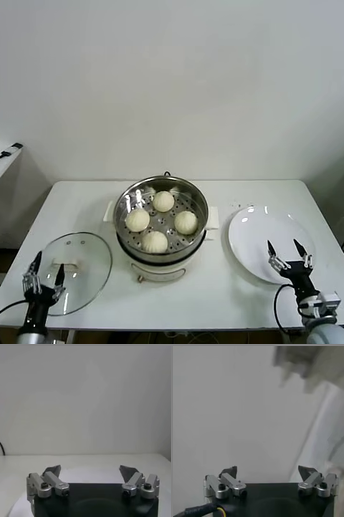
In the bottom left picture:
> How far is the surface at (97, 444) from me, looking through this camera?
approx. 24.3 inches
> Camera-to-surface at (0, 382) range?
approx. 23.0 inches
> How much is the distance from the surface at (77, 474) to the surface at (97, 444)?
approx. 8.1 inches
